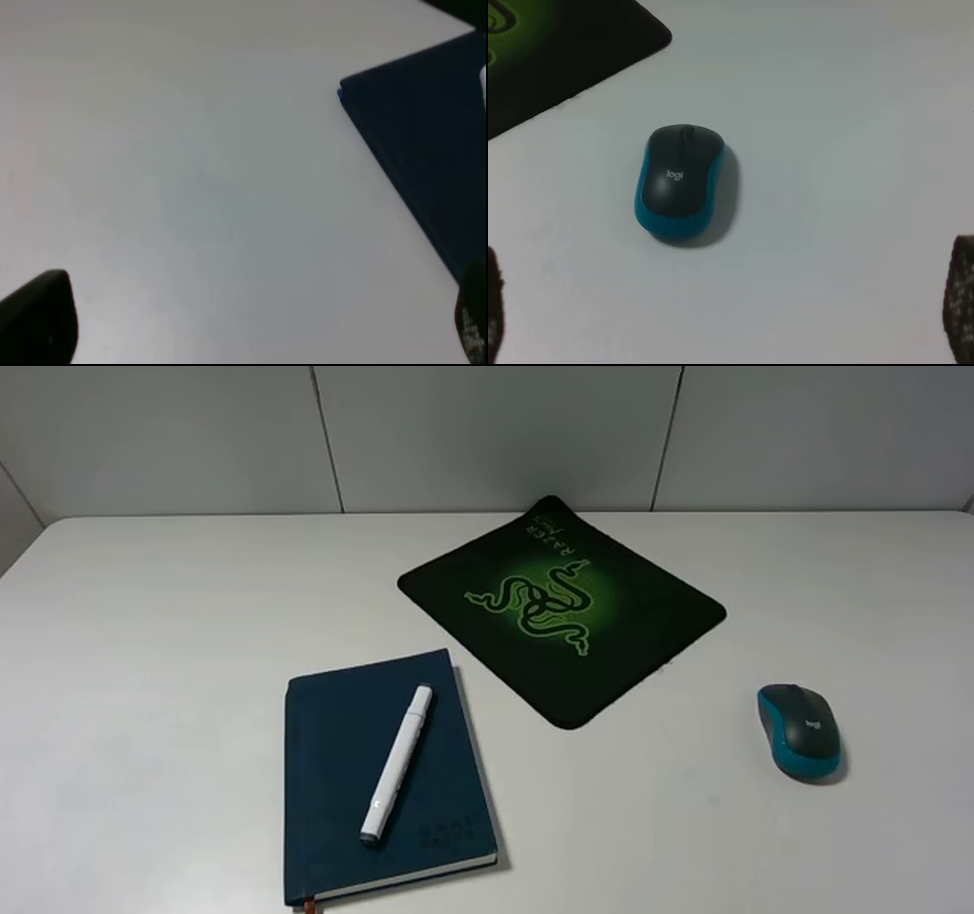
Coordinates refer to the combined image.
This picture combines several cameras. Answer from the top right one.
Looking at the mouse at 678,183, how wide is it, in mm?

52 millimeters

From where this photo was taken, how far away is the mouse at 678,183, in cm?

38.6 centimeters

